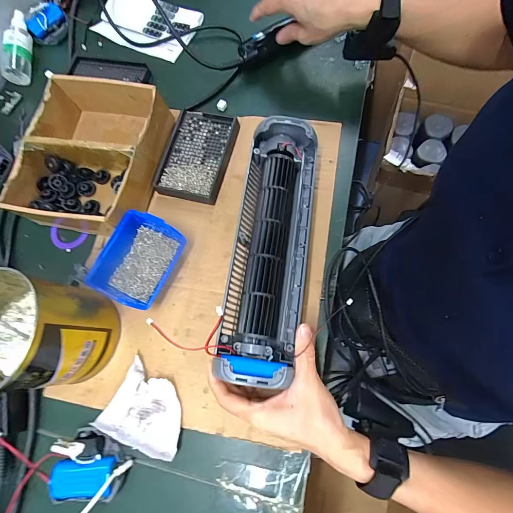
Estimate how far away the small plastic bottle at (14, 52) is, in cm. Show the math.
Endpoints: (19, 10), (15, 84)
Physical size ~ 13.1 cm
Size in the image = sqrt((19 - 15)**2 + (84 - 10)**2) = 74 px
Focal length ~ 310 px
Depth = focal length * physical size / size in the image = 310 * 13.1 / 74 = 54.9 cm
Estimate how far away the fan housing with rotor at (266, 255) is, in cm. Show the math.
Endpoints: (289, 116), (250, 387)
Physical size ~ 31.7 cm
Size in the image = sqrt((289 - 250)**2 + (387 - 116)**2) = 274 px
Depth = focal length * physical size / size in the image = 310 * 31.7 / 274 = 35.9 cm
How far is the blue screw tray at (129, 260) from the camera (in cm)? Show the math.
Endpoints: (162, 219), (112, 300)
Physical size ~ 12.6 cm
Size in the image = sqrt((162 - 112)**2 + (300 - 219)**2) = 95 px
Depth = focal length * physical size / size in the image = 310 * 12.6 / 95 = 41.1 cm
